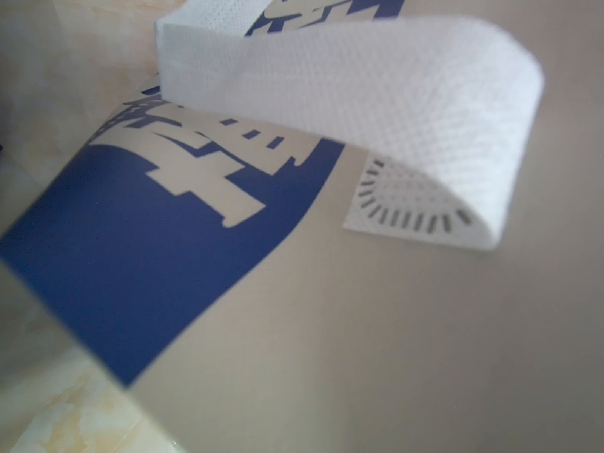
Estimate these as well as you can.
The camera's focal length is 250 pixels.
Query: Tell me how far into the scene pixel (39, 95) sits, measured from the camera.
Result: 18.4 cm
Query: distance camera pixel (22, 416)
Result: 15.1 cm
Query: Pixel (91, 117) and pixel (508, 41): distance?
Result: 25.0 cm
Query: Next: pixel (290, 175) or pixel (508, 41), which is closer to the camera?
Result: pixel (508, 41)
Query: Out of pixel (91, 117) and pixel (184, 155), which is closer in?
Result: pixel (184, 155)
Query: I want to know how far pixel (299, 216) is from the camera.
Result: 6.1 cm
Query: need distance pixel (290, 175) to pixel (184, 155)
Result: 3.6 cm
